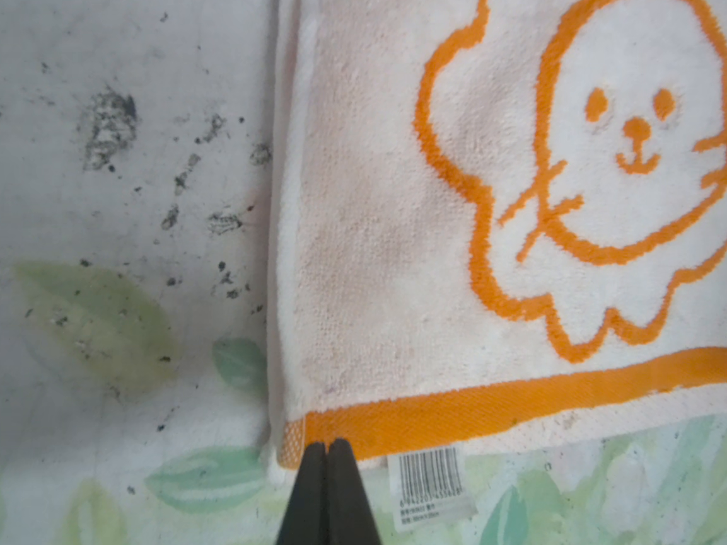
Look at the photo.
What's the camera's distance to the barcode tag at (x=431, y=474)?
Roughly 15.7 centimeters.
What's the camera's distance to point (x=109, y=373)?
Roughly 10.7 centimeters.
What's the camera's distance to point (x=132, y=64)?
Roughly 9.2 centimeters.
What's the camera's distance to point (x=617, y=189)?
Roughly 15.0 centimeters.
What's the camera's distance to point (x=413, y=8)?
Roughly 10.4 centimeters.
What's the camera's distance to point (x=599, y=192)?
Roughly 14.7 centimeters.
